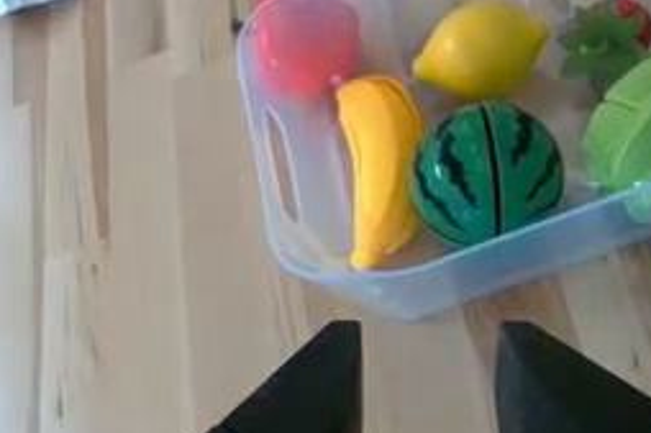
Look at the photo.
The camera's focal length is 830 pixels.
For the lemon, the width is 4.7 cm.
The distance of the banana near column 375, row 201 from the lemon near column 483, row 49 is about 8.1 cm.
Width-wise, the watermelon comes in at 5.9 cm.
